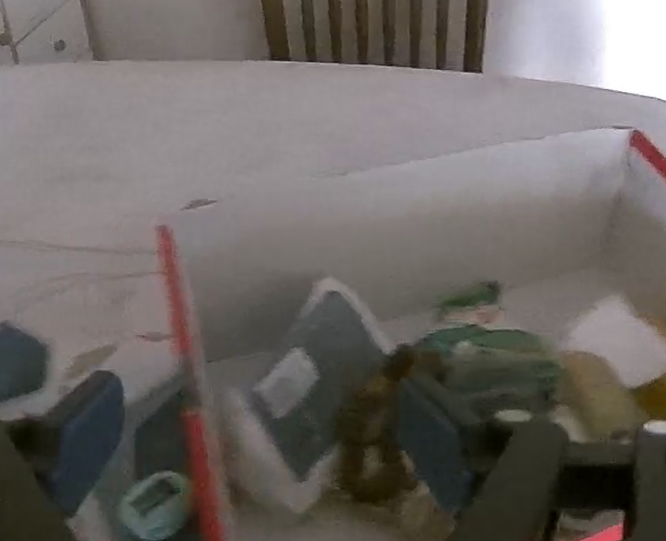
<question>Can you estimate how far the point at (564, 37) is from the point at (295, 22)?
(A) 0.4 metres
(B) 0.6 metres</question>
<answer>(B)</answer>
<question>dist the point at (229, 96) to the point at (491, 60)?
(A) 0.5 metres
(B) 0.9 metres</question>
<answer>(B)</answer>
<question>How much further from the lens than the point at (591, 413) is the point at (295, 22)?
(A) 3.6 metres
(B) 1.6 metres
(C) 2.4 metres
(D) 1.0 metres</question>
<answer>(D)</answer>
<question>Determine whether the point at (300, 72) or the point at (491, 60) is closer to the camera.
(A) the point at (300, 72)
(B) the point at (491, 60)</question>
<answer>(A)</answer>
